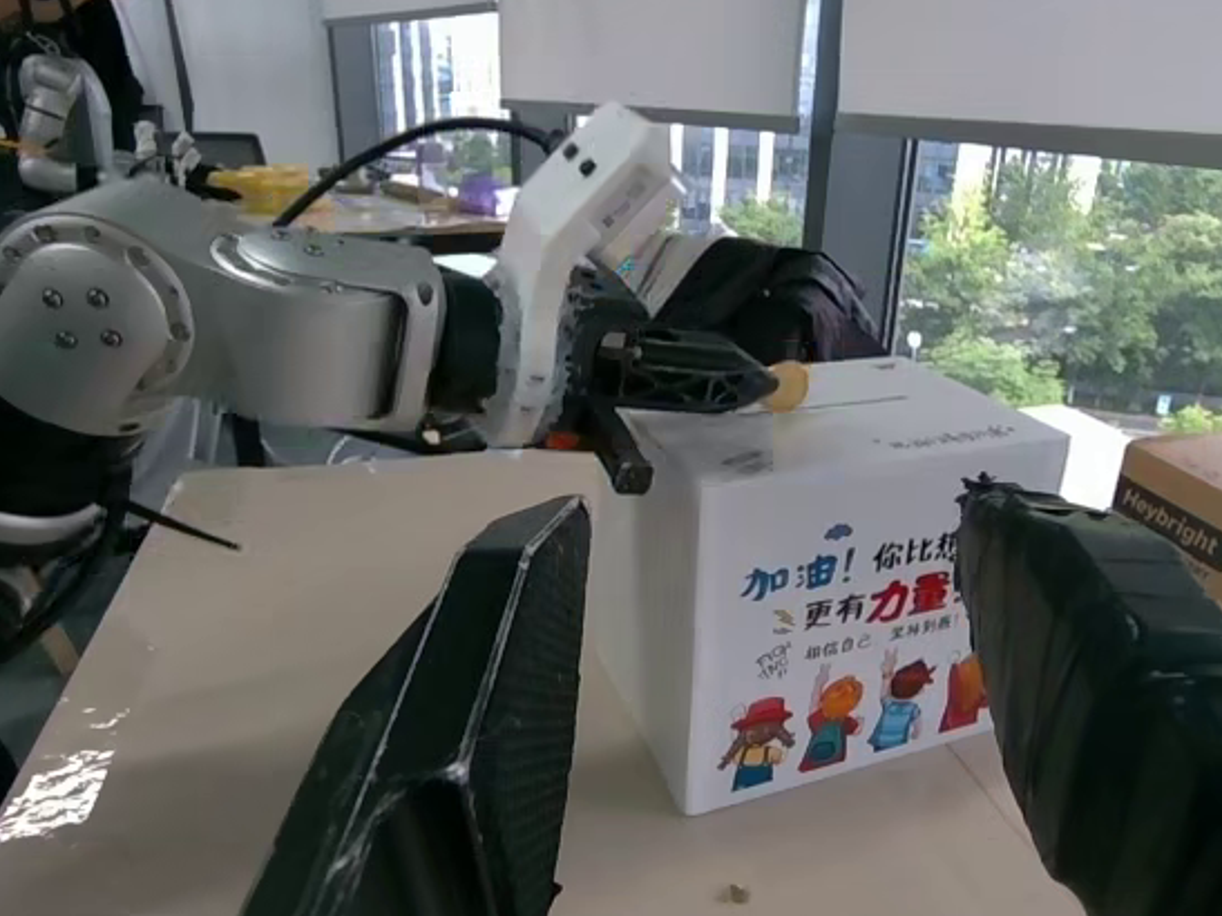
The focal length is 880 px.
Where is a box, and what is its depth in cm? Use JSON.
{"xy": [783, 633], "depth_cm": 31.5}
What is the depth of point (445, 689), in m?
0.065
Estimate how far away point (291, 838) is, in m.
0.057
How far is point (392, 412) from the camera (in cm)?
27.2
